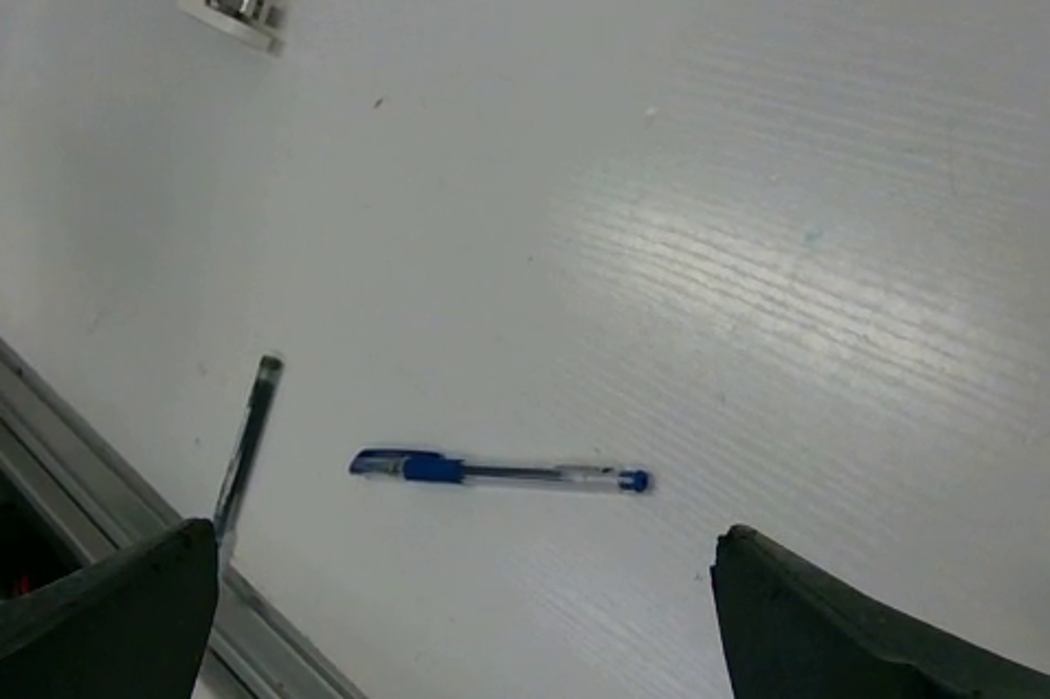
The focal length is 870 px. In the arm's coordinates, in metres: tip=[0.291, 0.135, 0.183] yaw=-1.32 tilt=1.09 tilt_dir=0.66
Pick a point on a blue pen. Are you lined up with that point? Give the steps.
Blue pen: at (411, 464)
Spot straight below the gripper: (793, 522)
Error right in the image ~ -0.162 m
Error up in the image ~ 0.022 m
Image right, in the arm's axes = (cos(yaw), sin(yaw)) = (cos(-1.32), sin(-1.32)) = (0.248, -0.969)
Image up, in the arm's axes = (-sin(yaw), cos(yaw)) = (0.969, 0.248)
Move = error right * image right + error up * image up = -0.162 * (0.248, -0.969) + 0.022 * (0.969, 0.248) = (-0.019, 0.162) m
Goal = tip + move = (0.291, 0.135) + (-0.019, 0.162) = (0.272, 0.297) m
Distance to move = sqrt((-0.019)**2 + 0.162**2) = 0.163 m
Lined up (within 0.02 m)? 0.163 >= 0.02, so no
